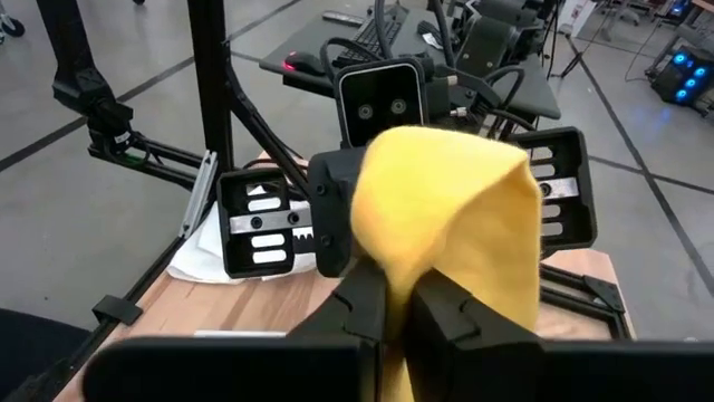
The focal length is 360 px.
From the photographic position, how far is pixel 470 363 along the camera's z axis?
0.172 feet

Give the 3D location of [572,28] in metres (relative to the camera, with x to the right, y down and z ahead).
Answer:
(3.126, -2.547, 5.259)

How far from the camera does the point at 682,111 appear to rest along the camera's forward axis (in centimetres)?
400.1

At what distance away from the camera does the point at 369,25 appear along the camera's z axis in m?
1.277

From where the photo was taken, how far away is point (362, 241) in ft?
0.310

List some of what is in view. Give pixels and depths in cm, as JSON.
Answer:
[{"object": "yellow cloth", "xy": [446, 212], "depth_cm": 8.6}]

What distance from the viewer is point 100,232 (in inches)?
63.85

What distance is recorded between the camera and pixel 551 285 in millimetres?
662

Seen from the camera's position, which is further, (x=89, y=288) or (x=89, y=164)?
(x=89, y=164)

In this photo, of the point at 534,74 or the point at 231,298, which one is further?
the point at 534,74

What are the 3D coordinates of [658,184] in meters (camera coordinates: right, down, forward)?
(2.327, -0.143, 2.793)

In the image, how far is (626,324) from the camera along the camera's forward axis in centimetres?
61.3

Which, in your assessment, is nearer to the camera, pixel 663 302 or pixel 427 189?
pixel 427 189

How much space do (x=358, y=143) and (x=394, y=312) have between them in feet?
0.436

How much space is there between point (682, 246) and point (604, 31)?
4275 millimetres

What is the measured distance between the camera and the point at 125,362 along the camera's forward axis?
35mm

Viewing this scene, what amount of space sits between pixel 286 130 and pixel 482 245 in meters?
2.444

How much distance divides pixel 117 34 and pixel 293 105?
184.4cm
